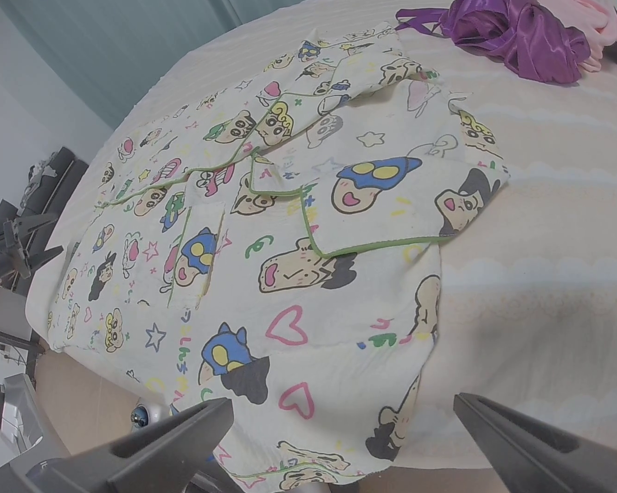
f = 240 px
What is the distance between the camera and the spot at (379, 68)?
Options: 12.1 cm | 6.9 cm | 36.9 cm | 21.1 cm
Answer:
21.1 cm
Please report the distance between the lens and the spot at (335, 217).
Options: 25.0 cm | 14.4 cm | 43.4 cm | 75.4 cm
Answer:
14.4 cm
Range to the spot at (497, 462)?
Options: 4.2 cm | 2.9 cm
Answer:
4.2 cm
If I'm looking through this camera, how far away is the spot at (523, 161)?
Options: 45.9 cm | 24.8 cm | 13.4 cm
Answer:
13.4 cm
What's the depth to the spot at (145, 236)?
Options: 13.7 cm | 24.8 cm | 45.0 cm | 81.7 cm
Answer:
24.8 cm
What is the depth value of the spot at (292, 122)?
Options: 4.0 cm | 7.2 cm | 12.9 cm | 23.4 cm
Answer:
23.4 cm
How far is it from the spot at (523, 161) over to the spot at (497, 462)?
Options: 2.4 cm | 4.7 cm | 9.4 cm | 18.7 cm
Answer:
18.7 cm
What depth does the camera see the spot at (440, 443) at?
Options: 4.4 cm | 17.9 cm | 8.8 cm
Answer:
8.8 cm
